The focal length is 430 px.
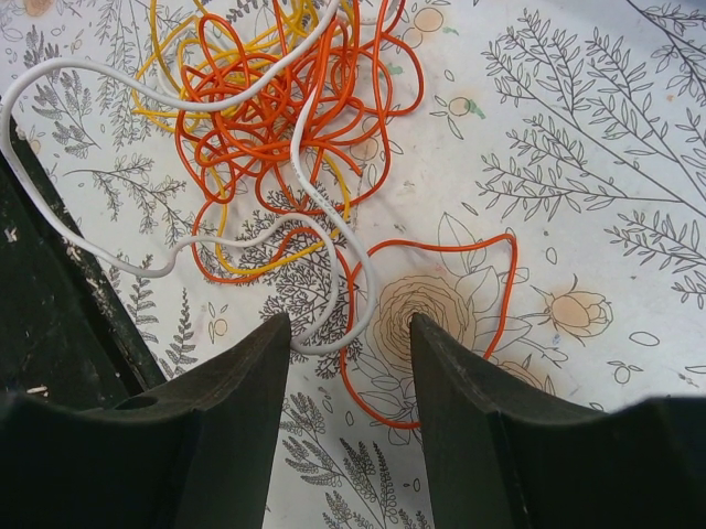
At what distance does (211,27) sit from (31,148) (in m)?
0.14

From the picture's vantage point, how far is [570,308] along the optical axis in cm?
15.0

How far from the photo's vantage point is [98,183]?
23.4 cm

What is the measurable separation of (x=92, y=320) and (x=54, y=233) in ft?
0.21

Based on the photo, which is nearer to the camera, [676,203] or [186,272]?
[676,203]

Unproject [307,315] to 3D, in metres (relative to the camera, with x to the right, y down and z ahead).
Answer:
(-0.019, 0.020, 0.183)

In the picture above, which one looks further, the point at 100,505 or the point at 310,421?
the point at 310,421

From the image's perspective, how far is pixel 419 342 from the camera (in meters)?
0.13

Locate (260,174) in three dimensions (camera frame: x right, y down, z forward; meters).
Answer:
(-0.041, -0.042, 0.193)

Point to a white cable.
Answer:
(320, 202)

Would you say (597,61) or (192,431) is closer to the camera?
(192,431)

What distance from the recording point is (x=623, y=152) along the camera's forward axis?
0.496ft

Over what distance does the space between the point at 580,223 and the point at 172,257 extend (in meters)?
0.17

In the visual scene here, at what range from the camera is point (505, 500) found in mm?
61

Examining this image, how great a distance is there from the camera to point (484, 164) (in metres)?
0.17

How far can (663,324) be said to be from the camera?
14.1cm

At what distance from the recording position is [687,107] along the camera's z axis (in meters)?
0.15

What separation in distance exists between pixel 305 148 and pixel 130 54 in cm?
13.3
